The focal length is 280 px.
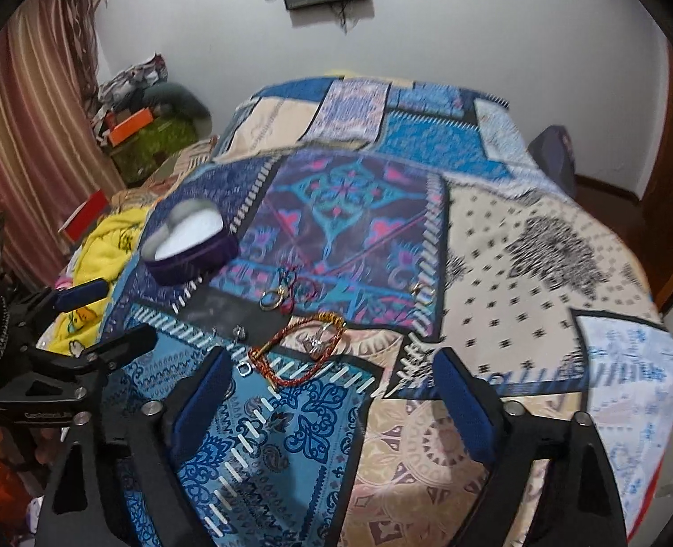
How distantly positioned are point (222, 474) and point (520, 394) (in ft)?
0.548

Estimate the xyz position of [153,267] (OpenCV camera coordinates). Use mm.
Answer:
(-171, -7, 217)

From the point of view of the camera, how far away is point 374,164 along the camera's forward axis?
1.006 ft

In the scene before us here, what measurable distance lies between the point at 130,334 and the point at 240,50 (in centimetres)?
163.4

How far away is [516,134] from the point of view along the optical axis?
0.492m

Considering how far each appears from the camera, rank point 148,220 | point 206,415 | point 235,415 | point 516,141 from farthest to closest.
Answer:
1. point 516,141
2. point 148,220
3. point 235,415
4. point 206,415

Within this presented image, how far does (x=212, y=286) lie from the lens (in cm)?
22.7

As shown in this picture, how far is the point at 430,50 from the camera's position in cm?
94.2

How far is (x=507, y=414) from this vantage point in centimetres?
6.4

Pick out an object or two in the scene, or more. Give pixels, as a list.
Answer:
- box (187,244)
- bracelet (303,349)
- striped curtain (35,139)
- dark bag (558,157)
- gold ring (272,301)

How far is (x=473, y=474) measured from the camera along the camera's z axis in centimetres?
10.1

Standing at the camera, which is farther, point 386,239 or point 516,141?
point 516,141

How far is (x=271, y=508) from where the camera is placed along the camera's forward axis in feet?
0.343

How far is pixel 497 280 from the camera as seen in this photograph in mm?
187

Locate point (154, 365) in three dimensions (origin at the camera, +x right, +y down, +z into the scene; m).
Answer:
(-0.142, 0.072, 0.173)

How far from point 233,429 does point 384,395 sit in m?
0.096

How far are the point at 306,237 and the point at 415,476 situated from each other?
0.212 m

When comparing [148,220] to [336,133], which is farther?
[336,133]
